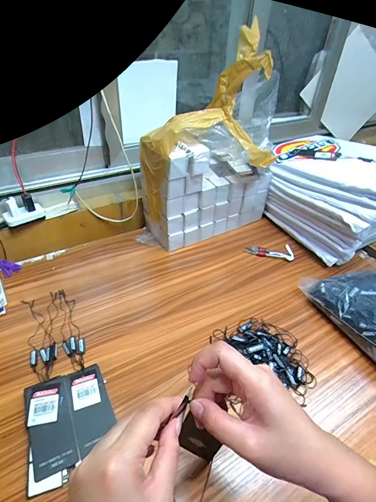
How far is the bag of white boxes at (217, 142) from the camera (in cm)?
61.0
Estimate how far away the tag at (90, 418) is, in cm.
40.1
